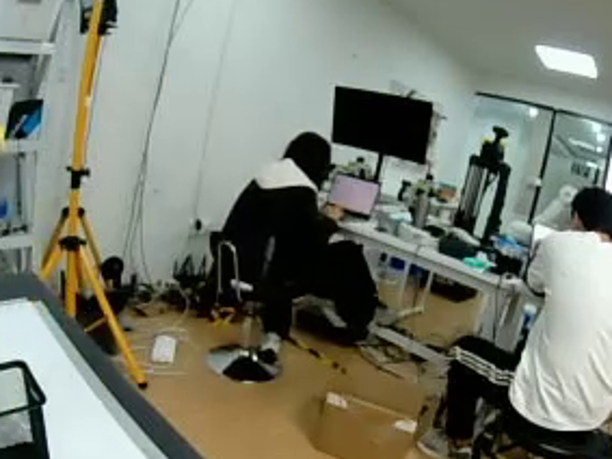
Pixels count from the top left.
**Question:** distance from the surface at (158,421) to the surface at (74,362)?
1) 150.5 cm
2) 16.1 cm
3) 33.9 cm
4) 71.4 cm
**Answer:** 2) 16.1 cm

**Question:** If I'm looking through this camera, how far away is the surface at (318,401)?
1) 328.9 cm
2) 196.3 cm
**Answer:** 2) 196.3 cm

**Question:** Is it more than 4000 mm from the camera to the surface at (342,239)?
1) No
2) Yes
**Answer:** 1) No

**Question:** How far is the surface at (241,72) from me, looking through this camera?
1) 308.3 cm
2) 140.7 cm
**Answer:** 1) 308.3 cm

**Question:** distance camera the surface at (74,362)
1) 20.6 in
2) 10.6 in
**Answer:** 1) 20.6 in

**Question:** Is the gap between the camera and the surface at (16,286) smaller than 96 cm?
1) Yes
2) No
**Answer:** 1) Yes

